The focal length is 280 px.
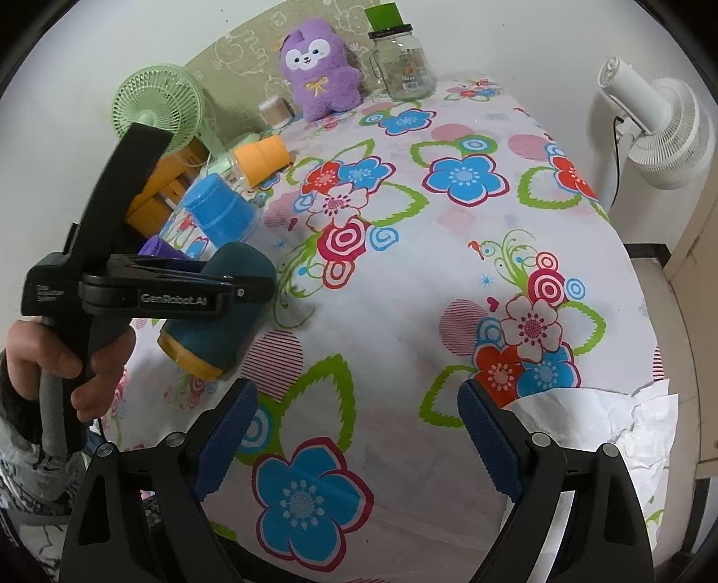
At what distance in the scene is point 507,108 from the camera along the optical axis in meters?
0.271

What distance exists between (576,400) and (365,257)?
0.180 m

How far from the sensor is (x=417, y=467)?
129 millimetres

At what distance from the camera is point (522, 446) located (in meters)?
0.065

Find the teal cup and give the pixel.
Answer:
(215, 323)

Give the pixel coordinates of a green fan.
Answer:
(157, 103)

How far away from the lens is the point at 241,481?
157 millimetres

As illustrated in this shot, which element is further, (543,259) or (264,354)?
(264,354)

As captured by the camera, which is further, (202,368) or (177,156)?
(177,156)

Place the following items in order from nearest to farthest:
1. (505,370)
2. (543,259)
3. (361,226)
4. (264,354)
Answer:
(505,370)
(543,259)
(264,354)
(361,226)

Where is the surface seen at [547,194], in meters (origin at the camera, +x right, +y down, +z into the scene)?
(0.164, -0.097, 0.182)

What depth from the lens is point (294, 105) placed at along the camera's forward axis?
1.664ft

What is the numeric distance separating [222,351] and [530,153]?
0.345 meters

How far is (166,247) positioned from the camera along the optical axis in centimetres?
24.7

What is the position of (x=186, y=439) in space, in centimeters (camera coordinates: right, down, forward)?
(-5.5, 4.2, 6.9)

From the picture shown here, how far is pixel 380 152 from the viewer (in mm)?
296

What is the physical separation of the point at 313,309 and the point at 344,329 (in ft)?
0.111

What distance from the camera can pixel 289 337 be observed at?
0.673 ft

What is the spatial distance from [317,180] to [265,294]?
188mm
